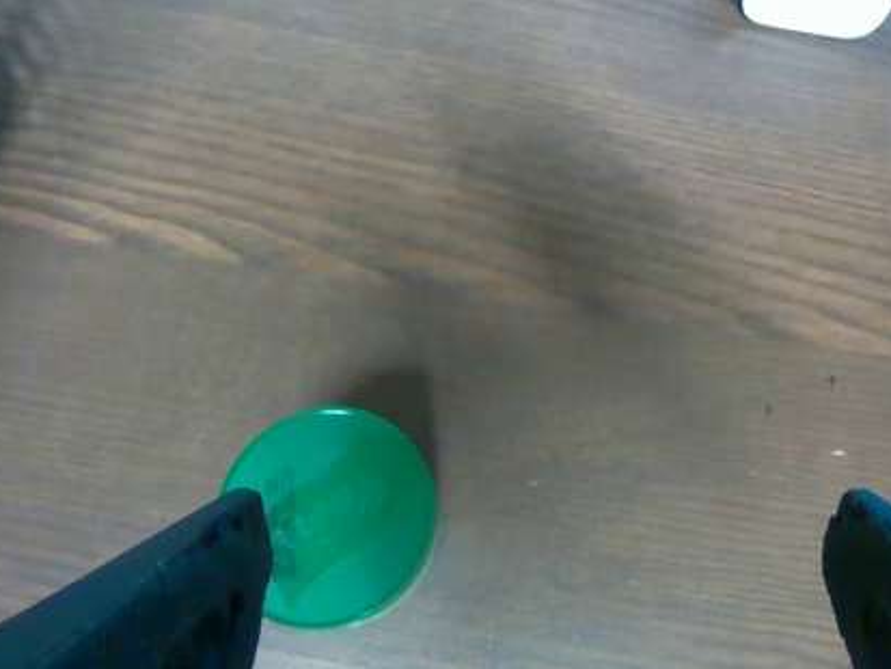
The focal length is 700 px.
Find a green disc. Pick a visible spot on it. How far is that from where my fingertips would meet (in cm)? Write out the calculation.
Where the fingertips would meet: at (535, 529), depth ≈ 9.5 cm
Green disc: at (333, 514), depth ≈ 20.6 cm
Forward = object depth − fingertip depth = 20.6 − 9.5 = 11.1 cm
Right of the fingertips ≈ -6.1 cm
Down from the fingertips ≈ 3.5 cm
Distance = √(forward² + right² + down²) = √(11.1² + (-6.1)² + 3.5²) = 13.1 cm
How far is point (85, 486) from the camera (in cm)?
27.8
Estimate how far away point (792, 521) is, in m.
0.310
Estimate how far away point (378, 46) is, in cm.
38.4
